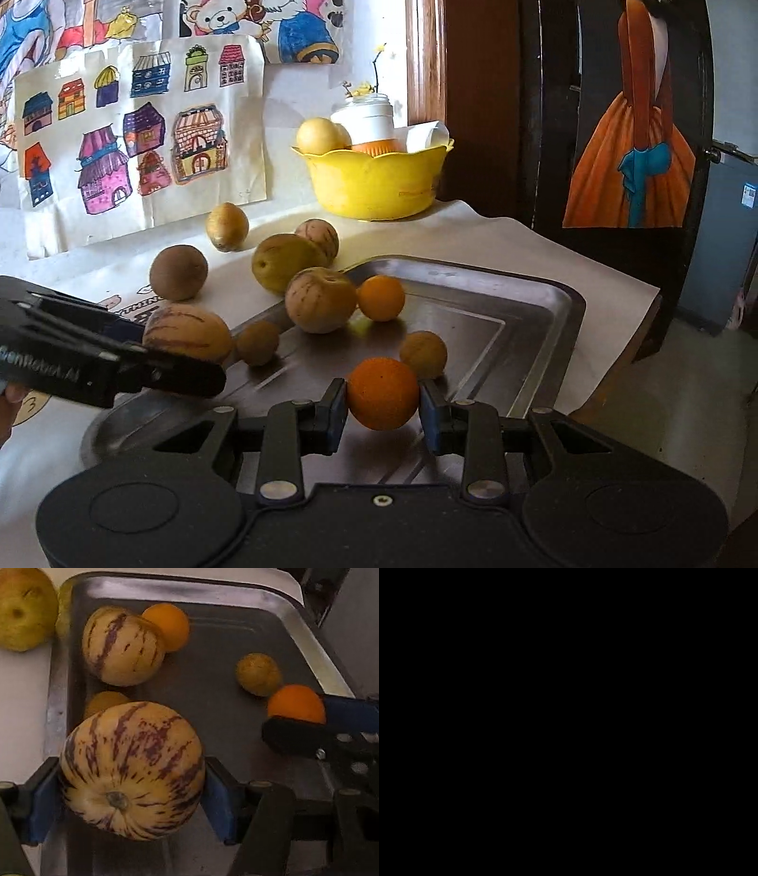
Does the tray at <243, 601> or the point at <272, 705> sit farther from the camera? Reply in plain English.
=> Between the point at <272, 705> and the tray at <243, 601>, the one that lies farther from the camera is the tray at <243, 601>.
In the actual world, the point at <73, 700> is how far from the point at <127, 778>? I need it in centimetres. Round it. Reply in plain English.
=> A string stretched from the point at <73, 700> to the point at <127, 778> would measure 10 cm.
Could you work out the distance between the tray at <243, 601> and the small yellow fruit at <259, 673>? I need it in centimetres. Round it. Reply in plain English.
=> The direct distance between the tray at <243, 601> and the small yellow fruit at <259, 673> works out to 12 cm.
